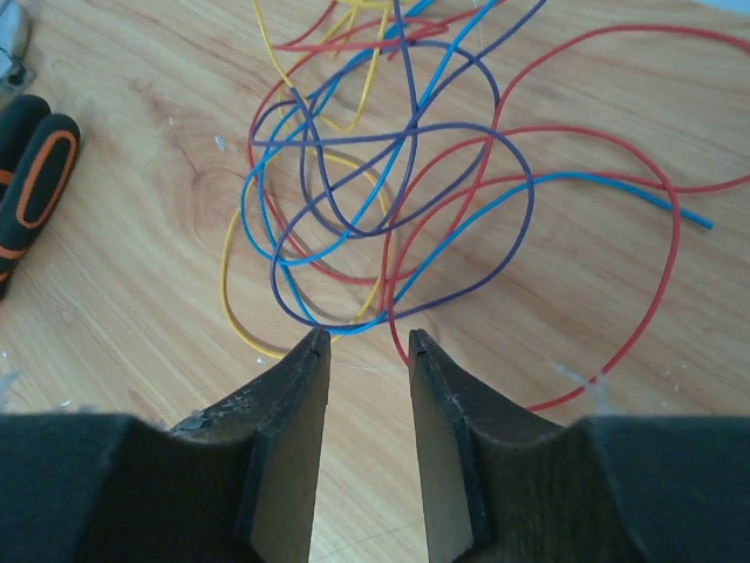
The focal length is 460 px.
The lateral correction needed for the pliers near x=40, y=140 is to the left.
